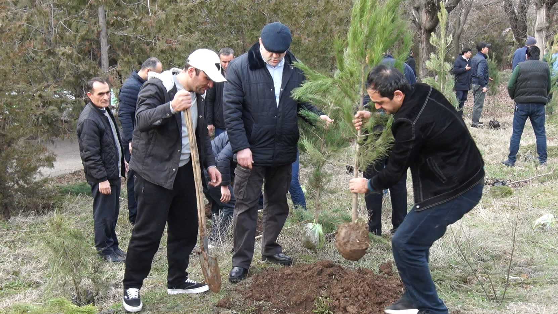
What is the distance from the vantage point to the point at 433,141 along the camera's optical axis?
322 cm

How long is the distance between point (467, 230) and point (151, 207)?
3419 millimetres

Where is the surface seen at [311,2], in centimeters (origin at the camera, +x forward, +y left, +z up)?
(848, -54, 257)

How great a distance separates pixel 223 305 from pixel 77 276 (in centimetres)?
118

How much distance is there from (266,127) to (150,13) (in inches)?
207

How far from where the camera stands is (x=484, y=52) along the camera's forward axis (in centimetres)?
1282

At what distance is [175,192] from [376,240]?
227 cm

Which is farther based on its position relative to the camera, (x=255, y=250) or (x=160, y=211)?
(x=255, y=250)

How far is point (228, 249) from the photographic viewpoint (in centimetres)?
544

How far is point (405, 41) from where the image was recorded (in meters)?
4.33

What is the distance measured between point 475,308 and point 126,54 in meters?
7.64

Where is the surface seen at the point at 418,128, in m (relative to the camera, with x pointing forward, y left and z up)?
(3.20, -0.88, 0.18)

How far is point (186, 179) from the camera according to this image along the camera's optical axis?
3.98m

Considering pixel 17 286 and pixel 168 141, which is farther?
pixel 17 286

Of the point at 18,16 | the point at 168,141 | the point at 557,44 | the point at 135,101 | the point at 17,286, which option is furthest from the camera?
the point at 557,44

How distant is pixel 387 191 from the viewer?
6.92m

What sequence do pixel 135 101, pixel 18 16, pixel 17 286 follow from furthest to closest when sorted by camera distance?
pixel 18 16 > pixel 135 101 > pixel 17 286

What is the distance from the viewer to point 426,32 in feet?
47.9

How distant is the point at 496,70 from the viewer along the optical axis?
15.6m

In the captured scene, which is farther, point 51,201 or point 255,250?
point 51,201

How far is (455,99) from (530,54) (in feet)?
6.61

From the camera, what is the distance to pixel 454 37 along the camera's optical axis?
2393cm

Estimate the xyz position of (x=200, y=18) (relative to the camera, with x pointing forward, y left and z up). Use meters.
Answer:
(8.44, 1.30, 2.28)
